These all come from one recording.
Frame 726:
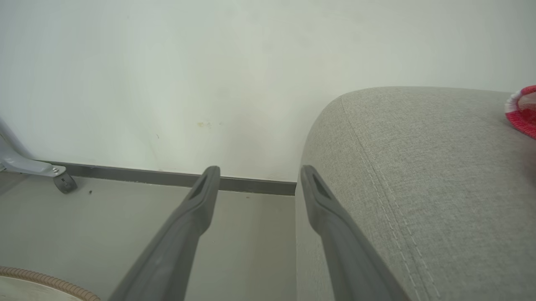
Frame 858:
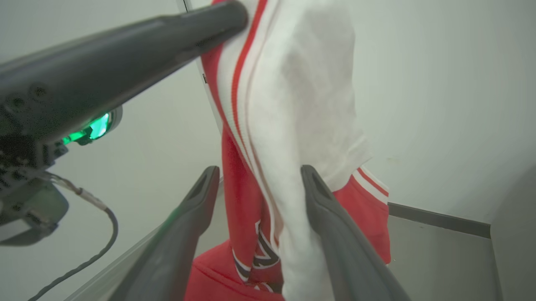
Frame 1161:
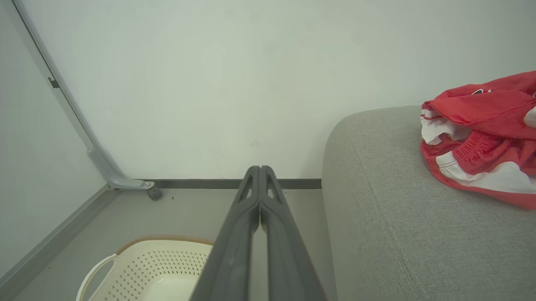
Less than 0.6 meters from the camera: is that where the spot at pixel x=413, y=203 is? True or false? True
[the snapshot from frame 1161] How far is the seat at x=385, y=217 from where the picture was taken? 0.262 meters
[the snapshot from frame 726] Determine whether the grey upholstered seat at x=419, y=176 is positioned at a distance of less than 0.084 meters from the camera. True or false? False
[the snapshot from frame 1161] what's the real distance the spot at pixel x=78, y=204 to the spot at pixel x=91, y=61 0.521 meters
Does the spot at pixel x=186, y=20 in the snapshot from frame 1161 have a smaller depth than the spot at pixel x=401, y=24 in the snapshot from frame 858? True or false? False
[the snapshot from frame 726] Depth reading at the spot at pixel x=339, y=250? 0.067 meters
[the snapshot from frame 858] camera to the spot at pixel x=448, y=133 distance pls 0.466 meters
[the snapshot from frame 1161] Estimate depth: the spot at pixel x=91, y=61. 0.616 meters
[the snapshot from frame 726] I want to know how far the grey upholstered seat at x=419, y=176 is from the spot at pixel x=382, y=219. 0.045 meters
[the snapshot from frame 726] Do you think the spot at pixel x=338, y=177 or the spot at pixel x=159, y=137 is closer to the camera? The spot at pixel x=338, y=177
